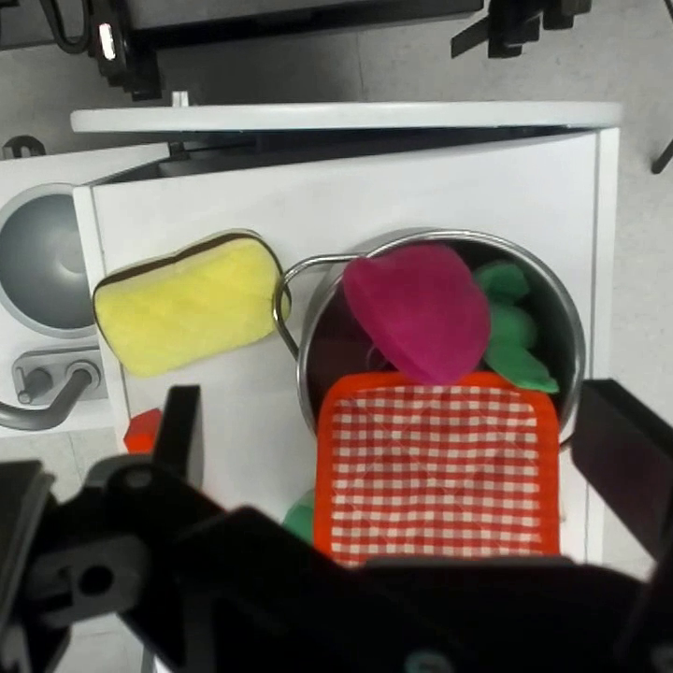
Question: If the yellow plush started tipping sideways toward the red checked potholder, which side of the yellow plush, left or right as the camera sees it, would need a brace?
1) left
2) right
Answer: 2

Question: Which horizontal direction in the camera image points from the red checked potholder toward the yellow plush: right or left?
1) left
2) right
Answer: 1

